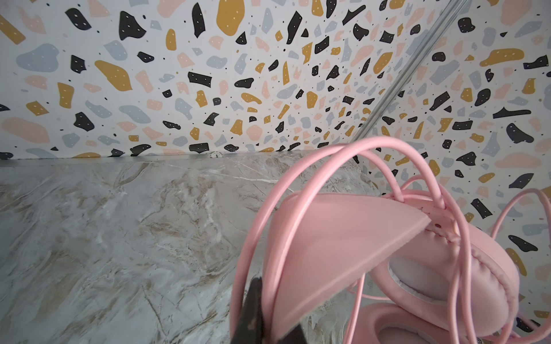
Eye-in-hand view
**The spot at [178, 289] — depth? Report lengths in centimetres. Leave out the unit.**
35.4

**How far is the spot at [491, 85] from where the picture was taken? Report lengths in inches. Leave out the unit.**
21.0

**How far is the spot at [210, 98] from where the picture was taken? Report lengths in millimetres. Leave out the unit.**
490

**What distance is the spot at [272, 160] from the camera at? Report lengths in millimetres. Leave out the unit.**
660

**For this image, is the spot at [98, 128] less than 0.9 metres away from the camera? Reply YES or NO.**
YES

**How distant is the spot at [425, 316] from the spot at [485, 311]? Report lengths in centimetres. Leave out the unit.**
3.8

